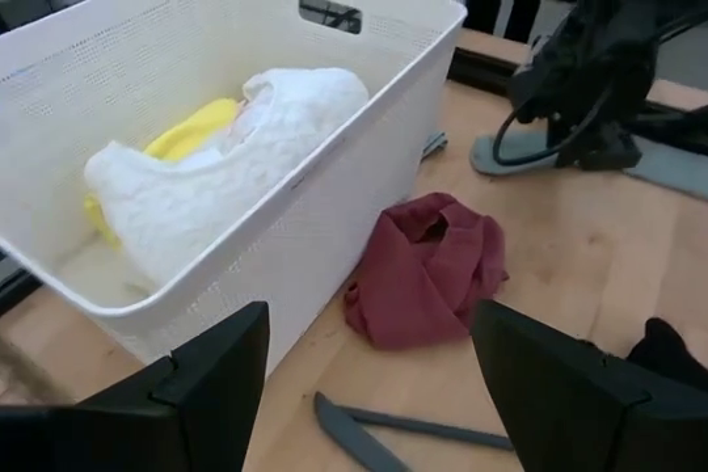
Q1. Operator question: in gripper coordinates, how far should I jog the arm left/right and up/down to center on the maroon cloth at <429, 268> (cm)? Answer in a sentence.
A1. In gripper coordinates, pointing the fingers straight at the maroon cloth at <429, 268> calls for a shift of 8.4 cm right and 10.7 cm down.

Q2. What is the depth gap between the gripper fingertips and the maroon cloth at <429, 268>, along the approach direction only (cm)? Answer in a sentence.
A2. Only counting the approach direction, the maroon cloth at <429, 268> is forward of the fingertip plane by 27.3 cm.

